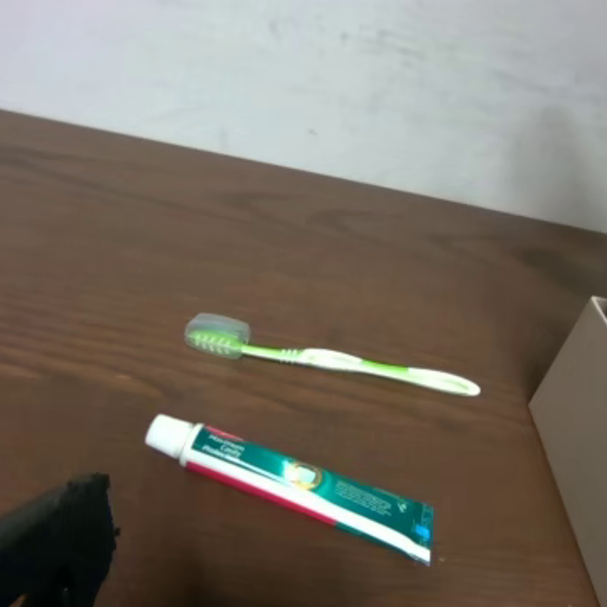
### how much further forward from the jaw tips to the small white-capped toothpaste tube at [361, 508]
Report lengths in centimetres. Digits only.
11.9

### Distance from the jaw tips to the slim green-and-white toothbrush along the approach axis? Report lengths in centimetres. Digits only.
22.0

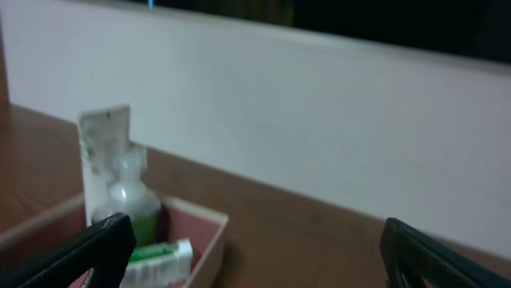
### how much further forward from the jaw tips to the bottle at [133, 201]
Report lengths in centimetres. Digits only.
17.3

